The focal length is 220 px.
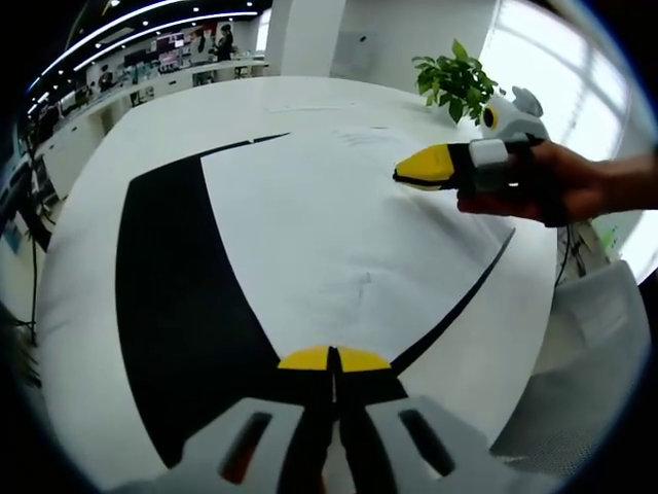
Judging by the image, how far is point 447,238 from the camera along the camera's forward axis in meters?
0.20

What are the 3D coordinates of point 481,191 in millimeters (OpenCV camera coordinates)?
(135, -49, 157)

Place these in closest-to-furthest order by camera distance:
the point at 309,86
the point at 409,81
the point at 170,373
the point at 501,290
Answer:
the point at 170,373 < the point at 501,290 < the point at 309,86 < the point at 409,81

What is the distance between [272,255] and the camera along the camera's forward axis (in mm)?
157

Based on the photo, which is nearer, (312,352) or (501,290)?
(312,352)

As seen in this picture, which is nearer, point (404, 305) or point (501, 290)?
point (404, 305)

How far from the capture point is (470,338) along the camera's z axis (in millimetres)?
141

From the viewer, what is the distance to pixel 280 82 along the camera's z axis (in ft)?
2.03

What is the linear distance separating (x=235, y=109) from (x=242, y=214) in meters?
0.35

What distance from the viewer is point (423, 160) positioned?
0.16 meters

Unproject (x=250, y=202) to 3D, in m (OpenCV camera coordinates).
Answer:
(-0.075, -0.042, 0.189)

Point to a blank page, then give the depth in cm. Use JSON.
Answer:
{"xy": [309, 217], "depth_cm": 18.6}

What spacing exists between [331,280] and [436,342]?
93mm

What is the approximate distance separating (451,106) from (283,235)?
32.41 inches

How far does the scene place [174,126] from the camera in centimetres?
30.0

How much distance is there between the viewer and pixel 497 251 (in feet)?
0.65

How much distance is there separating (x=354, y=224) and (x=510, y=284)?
0.657 feet

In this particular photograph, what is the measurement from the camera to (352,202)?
20.7 cm
